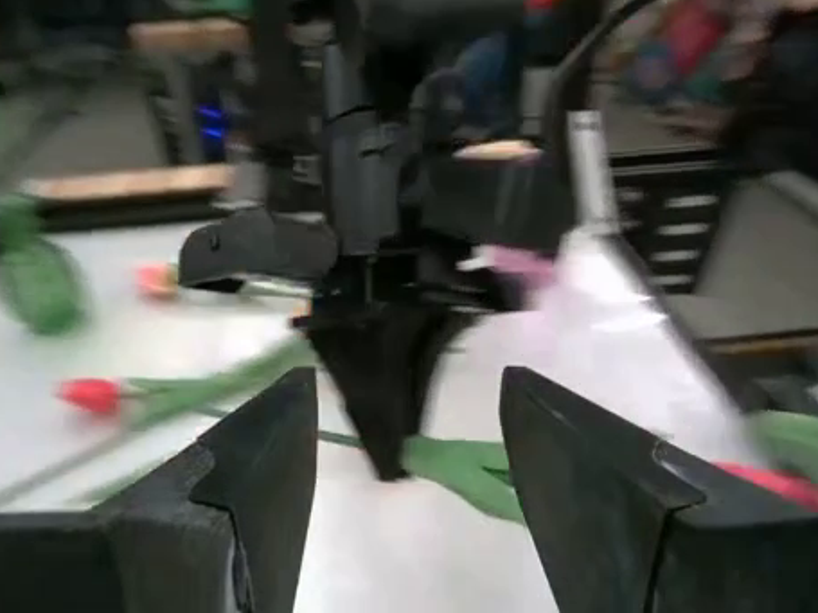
### What horizontal direction, left or right, takes the red tulip seen at (x=92, y=394) to the green leaf seen at (x=788, y=432) in this picture?
Right.

### Quick question: up or down in the image to get the gripper closer to the green leaf seen at (x=788, y=432)?
Down.

